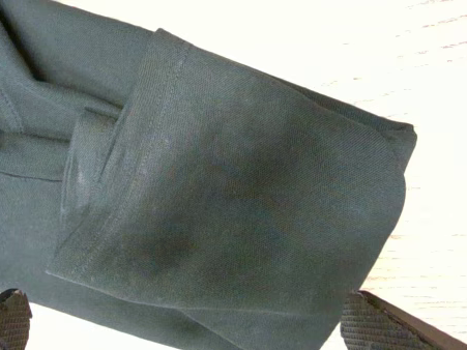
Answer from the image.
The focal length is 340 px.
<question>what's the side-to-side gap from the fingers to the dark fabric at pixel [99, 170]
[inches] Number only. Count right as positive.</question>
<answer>-1.9</answer>
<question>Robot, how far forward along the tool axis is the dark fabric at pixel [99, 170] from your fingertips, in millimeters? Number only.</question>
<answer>104</answer>
